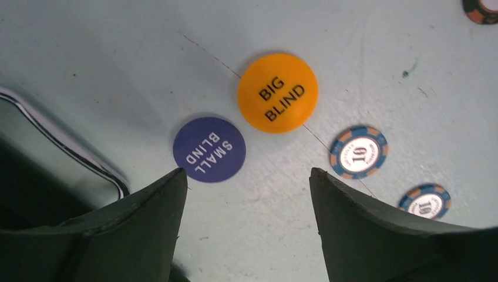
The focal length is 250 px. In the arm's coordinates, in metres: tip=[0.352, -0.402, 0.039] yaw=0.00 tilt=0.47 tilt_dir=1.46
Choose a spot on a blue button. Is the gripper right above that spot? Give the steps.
Blue button: pixel (209, 144)
Going straight down, the gripper lands at: (246, 154)
Error right in the picture ≈ -0.024 m
Error up in the picture ≈ 0.009 m
Picture right, in the arm's axes = (cos(yaw), sin(yaw)) = (cos(0.00), sin(0.00)) = (1.000, 0.000)
Picture up, in the arm's axes = (-sin(yaw), cos(yaw)) = (0.000, 1.000)
Move = error right × picture right + error up × picture up = -0.024 × (1.000, 0.000) + 0.009 × (0.000, 1.000) = (-0.024, 0.009) m
New position = tip + move = (0.352, -0.402) + (-0.024, 0.009) = (0.328, -0.393) m
Distance to move = √((-0.024)² + 0.009²) = 0.026 m
Lined up (within 0.02 m)? 0.026 ≥ 0.02, so no
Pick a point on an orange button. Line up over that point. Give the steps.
Orange button: pixel (277, 94)
Going straight down, the gripper lands at: (246, 154)
Error right in the picture ≈ 0.019 m
Error up in the picture ≈ 0.042 m
Picture right, in the arm's axes = (cos(yaw), sin(yaw)) = (cos(0.00), sin(0.00)) = (1.000, 0.000)
Picture up, in the arm's axes = (-sin(yaw), cos(yaw)) = (0.000, 1.000)
Move = error right × picture right + error up × picture up = 0.019 × (1.000, 0.000) + 0.042 × (0.000, 1.000) = (0.019, 0.042) m
New position = tip + move = (0.352, -0.402) + (0.019, 0.042) = (0.371, -0.360) m
Distance to move = √(0.019² + 0.042²) = 0.046 m
Lined up to begin with (within 0.02 m)? 0.046 ≥ 0.02, so no
